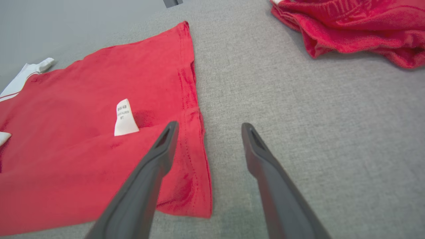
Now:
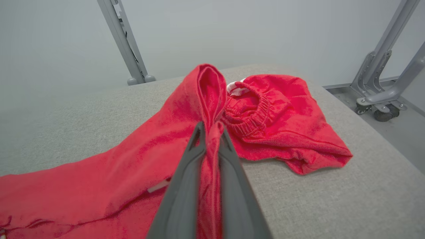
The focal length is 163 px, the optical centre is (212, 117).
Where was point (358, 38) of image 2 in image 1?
out of view
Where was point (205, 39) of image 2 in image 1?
out of view
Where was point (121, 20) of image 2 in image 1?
out of view
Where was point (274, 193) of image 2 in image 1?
[374, 88]
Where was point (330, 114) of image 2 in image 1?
out of view
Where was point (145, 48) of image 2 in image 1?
out of view
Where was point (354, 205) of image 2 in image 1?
out of view
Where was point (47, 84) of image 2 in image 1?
[89, 26]
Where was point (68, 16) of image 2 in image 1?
out of view
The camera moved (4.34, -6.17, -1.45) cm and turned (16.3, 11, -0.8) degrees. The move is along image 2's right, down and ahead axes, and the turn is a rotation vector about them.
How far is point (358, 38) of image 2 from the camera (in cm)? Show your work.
In image 1: out of view, so can't triangulate
Estimated depth ≈ 63.9 cm
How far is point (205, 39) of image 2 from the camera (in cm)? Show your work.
In image 1: out of view, so can't triangulate
Estimated depth ≈ 59.2 cm
